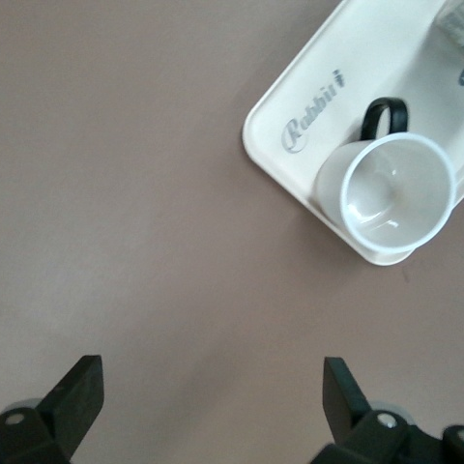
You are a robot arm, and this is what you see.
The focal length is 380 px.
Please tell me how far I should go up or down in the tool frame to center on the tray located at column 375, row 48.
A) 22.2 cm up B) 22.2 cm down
A) 22.2 cm up
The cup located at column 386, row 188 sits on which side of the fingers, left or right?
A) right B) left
A) right
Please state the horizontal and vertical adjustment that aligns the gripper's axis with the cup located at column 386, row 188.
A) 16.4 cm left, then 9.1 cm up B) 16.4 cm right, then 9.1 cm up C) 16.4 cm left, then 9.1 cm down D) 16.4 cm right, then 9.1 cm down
B) 16.4 cm right, then 9.1 cm up
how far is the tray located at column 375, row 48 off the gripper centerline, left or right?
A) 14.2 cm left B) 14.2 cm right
B) 14.2 cm right
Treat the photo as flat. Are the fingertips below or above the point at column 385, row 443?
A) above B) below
A) above
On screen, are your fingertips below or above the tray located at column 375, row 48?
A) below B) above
A) below
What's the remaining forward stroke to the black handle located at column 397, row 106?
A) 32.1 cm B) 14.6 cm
B) 14.6 cm
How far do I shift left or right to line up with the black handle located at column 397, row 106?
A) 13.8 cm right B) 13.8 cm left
A) 13.8 cm right
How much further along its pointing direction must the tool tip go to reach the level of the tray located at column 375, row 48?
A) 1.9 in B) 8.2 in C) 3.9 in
B) 8.2 in
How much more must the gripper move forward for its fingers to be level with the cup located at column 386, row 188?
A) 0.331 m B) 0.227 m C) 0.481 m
B) 0.227 m
